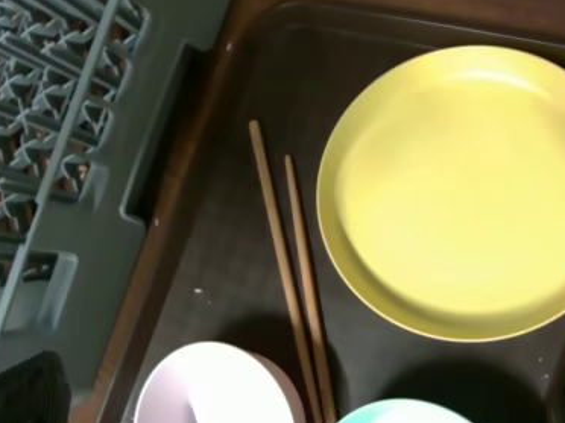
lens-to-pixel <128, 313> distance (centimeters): 41.1
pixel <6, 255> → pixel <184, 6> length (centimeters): 26.2
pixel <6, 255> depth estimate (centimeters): 43.8
